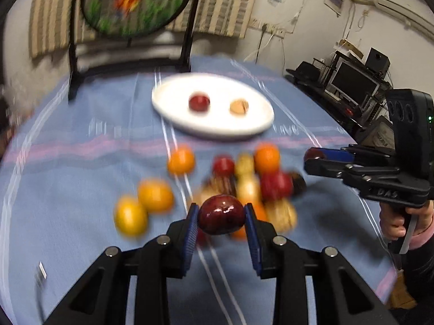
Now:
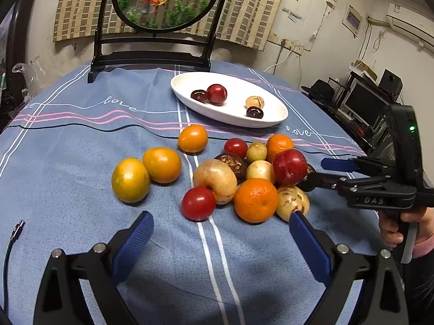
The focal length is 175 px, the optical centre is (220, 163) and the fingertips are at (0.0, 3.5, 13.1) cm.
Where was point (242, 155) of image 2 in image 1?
[230, 173]
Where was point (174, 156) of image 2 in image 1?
[166, 187]
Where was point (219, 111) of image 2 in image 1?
[203, 125]
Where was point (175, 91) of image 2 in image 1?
[157, 106]
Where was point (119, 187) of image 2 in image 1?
[122, 226]
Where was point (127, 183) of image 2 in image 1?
[127, 224]
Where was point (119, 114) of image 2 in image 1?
[105, 138]
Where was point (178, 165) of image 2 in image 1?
[171, 194]
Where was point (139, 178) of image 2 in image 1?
[137, 216]
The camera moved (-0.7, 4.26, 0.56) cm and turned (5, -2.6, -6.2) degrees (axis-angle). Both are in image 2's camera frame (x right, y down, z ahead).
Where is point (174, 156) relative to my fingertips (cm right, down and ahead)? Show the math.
Match in image 1: (166, 187)
Lens distortion: small
Without the rotation = (166, 187) rotated by (-5, 2.6, 6.2) degrees = (171, 197)
Disparity in y = 197 - 156 = 41 px
Pixels from centre = 197 - 163 = 34 px
Depth = (focal length * move down - pixels from centre * move ahead) / disparity = (175 * 4.26 - 34 * 0.56) / 41 = (745.5 - 19.04) / 41 = 726.46 / 41 = 17.7 cm
Right of the camera = (x - centre x) * depth / focal length = (174 - 220) * 17.7 / 175 = -4.7 cm
Down from the camera = (y - centre y) * depth / focal length = (156 - 163) * 17.7 / 175 = -0.7 cm
From the fingertips = (right, down, depth) - fingertips = (-4.7, -0.7, 17.7) - (0.0, 3.5, 13.1) = (-4.7, -4.2, 4.6) cm
Would closing now pinch that exact spot? no
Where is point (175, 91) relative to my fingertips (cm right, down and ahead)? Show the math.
Match in image 1: (157, 106)
Lens distortion: too large to triangulate
Estimated depth: about 27.5 cm
Right of the camera: about -7.8 cm
Down from the camera: about -12.4 cm
From the fingertips = (right, down, depth) - fingertips = (-7.8, -12.4, 27.5) - (0.0, 3.5, 13.1) = (-7.8, -15.9, 14.4) cm
Would closing now pinch that exact spot? no
